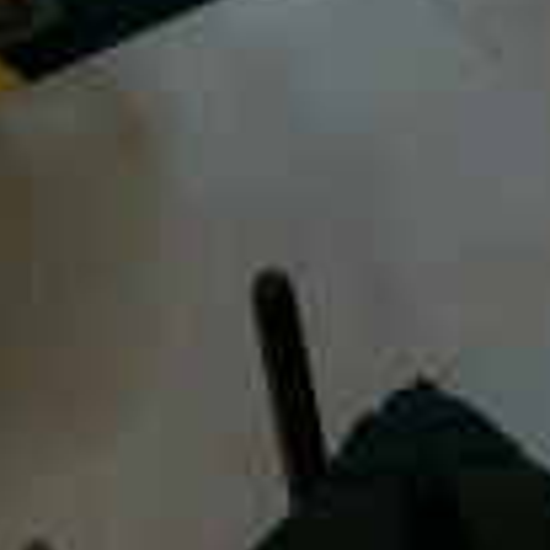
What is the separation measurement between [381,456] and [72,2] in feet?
0.794

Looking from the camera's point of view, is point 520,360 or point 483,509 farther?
point 520,360

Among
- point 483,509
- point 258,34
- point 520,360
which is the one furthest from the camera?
point 258,34

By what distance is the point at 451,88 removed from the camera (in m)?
0.163

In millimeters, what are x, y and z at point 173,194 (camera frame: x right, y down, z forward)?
(-20, -12, 171)

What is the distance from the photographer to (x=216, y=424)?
16.0 cm

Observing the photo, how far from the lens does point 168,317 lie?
16.7cm

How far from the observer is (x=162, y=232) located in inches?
6.70

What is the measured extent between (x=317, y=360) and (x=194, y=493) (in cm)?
3.0

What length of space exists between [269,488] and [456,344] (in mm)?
40

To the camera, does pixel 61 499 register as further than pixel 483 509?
Yes

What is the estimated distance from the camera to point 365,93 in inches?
6.54

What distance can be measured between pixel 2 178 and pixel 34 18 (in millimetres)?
150

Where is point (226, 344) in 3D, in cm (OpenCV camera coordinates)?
(-0.9, 1.0, 16.3)

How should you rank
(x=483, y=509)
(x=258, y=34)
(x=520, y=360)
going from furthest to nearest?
(x=258, y=34), (x=520, y=360), (x=483, y=509)

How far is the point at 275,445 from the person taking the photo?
157 mm

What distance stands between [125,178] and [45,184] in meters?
0.017

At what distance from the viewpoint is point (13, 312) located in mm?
175

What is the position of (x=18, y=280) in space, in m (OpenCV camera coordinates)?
(-0.051, 0.001, 0.176)

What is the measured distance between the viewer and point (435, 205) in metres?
0.159

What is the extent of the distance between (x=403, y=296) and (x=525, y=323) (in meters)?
0.023

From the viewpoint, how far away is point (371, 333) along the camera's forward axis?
0.157 meters
